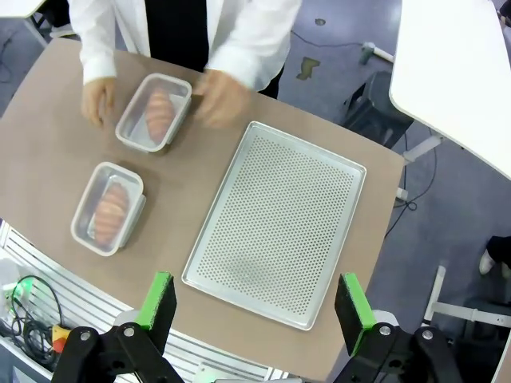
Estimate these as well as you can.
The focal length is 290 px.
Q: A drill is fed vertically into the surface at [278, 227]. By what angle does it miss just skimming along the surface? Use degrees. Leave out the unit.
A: 90
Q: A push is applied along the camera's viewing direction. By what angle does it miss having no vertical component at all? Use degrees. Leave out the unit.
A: 78
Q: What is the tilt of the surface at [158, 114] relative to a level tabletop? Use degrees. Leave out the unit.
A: 5
